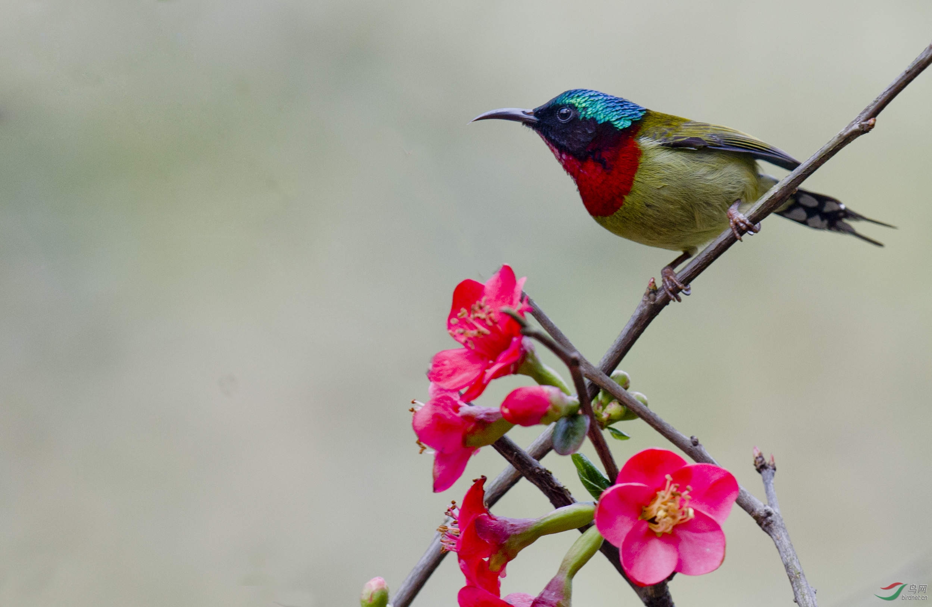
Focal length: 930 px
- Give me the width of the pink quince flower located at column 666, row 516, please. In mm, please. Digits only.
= 33
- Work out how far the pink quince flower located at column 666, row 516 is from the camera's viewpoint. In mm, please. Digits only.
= 216
